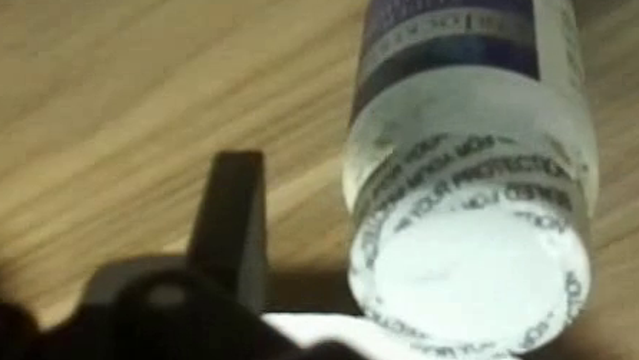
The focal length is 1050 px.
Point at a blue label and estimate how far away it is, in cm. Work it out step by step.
Location: (452, 0)
Edge pixels: (362, 36), (532, 2)
Size in the image = √((532 - 362)² + (36 - 2)²) = 173 px
True size ≈ 3.5 cm
Depth = focal length · true size / size in the image = 1050 · 3.5 / 173 = 21.2 cm
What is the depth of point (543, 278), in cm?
16.9
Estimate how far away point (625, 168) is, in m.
0.261
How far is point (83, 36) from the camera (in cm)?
25.4
